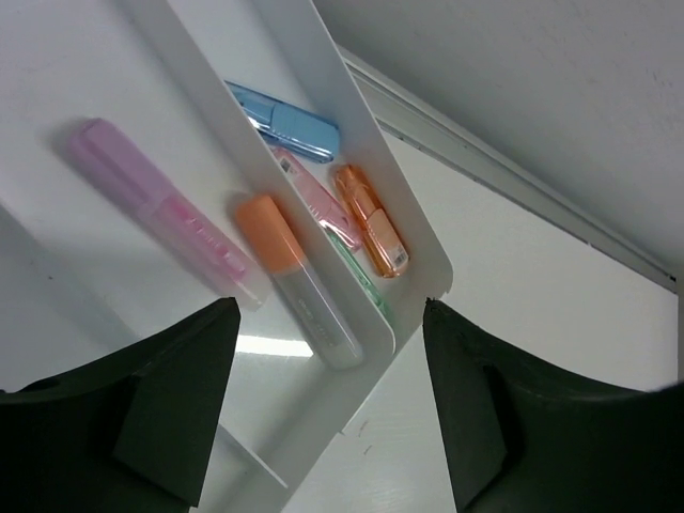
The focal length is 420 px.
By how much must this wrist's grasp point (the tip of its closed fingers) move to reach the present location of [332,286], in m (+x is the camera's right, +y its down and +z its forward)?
(-0.001, 0.000, 0.108)

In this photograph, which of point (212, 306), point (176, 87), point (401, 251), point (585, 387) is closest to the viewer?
point (585, 387)

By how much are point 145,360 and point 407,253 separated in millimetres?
235

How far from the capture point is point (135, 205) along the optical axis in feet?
0.653

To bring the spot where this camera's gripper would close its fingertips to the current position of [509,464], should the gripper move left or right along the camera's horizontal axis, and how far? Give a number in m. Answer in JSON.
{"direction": "right", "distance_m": 0.035}

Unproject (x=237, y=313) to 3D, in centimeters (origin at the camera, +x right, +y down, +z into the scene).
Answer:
(-4.0, 2.1, 15.4)

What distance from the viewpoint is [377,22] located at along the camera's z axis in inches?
11.90

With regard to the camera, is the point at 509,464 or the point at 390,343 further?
the point at 390,343

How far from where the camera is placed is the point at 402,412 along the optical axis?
0.313 metres

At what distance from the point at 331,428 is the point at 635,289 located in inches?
24.24

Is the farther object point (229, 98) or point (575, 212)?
point (575, 212)

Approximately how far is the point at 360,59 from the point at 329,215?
14.4cm

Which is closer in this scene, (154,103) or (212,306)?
(212,306)

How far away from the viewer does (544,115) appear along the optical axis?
38.7 cm

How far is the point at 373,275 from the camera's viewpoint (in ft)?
0.964

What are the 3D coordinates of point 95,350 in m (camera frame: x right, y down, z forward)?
(-0.114, 0.042, 0.189)

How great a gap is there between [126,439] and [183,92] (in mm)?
190

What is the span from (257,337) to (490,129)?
313 millimetres

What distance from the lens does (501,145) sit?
17.31 inches

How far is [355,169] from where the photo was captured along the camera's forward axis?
0.921 feet

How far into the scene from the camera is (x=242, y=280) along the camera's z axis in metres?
0.232

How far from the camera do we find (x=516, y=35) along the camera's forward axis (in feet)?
0.970

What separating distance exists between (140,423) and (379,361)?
0.187 m

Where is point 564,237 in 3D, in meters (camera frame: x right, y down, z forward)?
(0.262, -0.023, 0.499)

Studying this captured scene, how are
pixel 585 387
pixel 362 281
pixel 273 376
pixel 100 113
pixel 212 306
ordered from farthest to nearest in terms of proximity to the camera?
pixel 362 281 → pixel 273 376 → pixel 100 113 → pixel 212 306 → pixel 585 387

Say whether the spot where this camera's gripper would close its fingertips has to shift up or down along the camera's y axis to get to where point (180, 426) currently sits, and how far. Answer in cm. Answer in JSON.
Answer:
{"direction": "down", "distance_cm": 2.2}

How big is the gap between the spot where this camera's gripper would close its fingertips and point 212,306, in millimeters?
39
